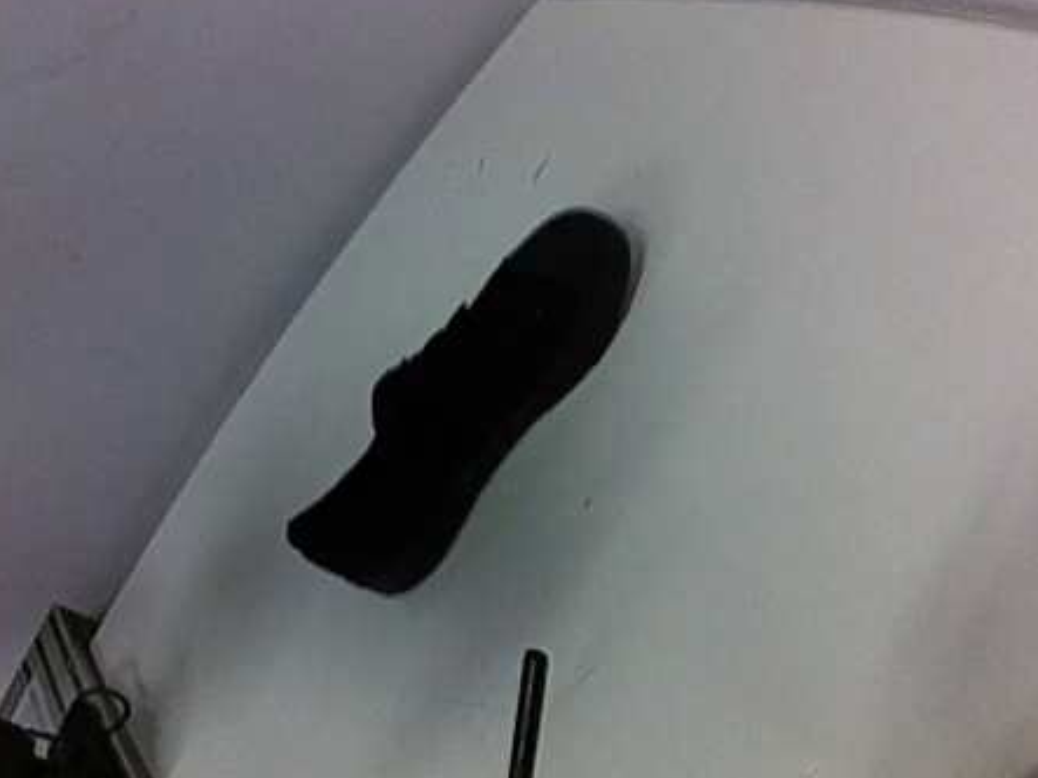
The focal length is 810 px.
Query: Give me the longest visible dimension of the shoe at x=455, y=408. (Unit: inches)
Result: 9.6
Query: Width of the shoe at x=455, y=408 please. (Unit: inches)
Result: 2.8
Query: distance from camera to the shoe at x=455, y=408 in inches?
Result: 16.3
